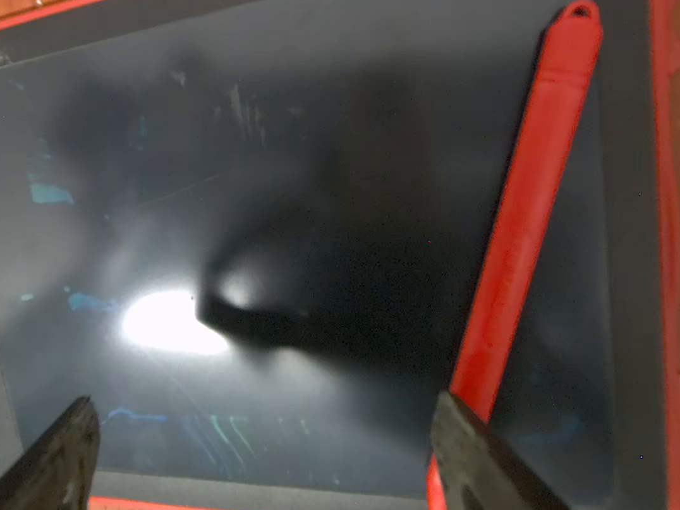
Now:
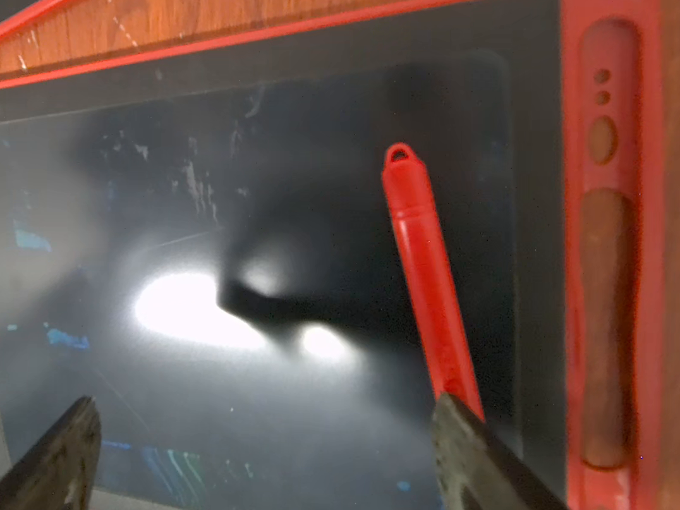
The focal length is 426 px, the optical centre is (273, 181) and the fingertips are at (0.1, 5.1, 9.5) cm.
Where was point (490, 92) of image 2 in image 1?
out of view
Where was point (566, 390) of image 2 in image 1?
[660, 295]
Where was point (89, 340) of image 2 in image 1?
[118, 302]
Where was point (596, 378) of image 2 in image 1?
out of view
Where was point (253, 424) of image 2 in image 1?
[307, 376]
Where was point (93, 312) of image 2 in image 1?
[122, 268]
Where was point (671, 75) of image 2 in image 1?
out of view
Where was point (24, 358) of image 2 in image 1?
[41, 331]
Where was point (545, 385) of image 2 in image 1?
[637, 293]
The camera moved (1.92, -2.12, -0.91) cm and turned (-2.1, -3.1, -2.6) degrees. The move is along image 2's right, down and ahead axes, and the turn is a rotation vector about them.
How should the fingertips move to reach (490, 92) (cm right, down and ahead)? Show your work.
Same point in image 1: out of view, so can't triangulate
Depth by eye ~ 8.9 cm
Right of the camera ~ 4.5 cm
Down from the camera ~ -1.7 cm
Offset = (right, down, depth) - fingertips = (4.5, -1.7, 8.9) - (0.1, 5.1, 9.5) = (4.4, -6.8, -0.6) cm
Would closing now pinch that exact spot? no
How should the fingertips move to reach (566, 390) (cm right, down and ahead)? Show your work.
Same point in image 1: (660, 295)
Lens distortion: small
With the camera's turn undone = (660, 295) rotated by (2.1, 3.1, 2.6) degrees = (694, 303)
Parallax in x = 694 - 566 = 128 px
Pixels from centre = 694 - 273 = 421 px
Depth = (focal length * move right - pixels from centre * move ahead) / parallax = (426 * 1.92 - 421 * (-0.91)) / 128 = (817.92 - (-383.11)) / 128 = 1201.03 / 128 = 9.4 cm
Right of the camera ~ 6.5 cm
Down from the camera ~ 4.3 cm
Offset = (right, down, depth) - fingertips = (6.5, 4.3, 9.4) - (0.1, 5.1, 9.5) = (6.4, -0.8, -0.1) cm
Would closing now pinch that exact spot? no
